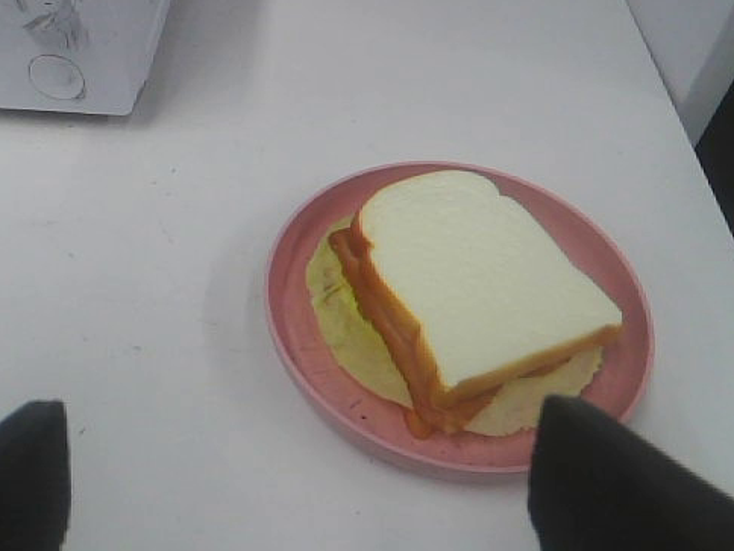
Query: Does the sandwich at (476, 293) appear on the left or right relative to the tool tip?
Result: Right
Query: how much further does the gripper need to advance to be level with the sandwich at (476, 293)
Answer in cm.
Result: 24 centimeters
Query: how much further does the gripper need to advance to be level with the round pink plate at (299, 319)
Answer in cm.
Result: 27 centimeters
